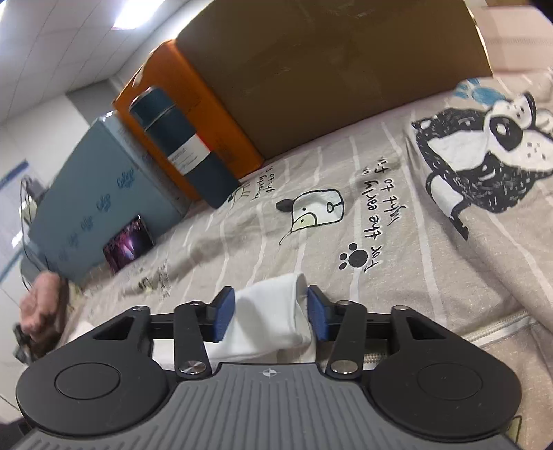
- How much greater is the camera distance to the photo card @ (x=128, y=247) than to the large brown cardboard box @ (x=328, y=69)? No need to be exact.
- About 19 cm.
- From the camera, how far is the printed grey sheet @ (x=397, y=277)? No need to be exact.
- About 13 cm.
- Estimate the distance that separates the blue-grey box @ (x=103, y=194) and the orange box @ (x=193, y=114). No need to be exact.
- About 26 cm.
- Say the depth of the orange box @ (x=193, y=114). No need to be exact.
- About 38 cm.
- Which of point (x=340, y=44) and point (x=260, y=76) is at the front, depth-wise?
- Point (x=340, y=44).
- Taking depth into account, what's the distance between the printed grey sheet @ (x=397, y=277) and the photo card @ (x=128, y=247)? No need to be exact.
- About 52 cm.
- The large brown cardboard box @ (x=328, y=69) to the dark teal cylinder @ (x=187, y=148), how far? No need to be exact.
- About 23 cm.
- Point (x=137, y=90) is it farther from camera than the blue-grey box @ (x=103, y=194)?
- Nope.
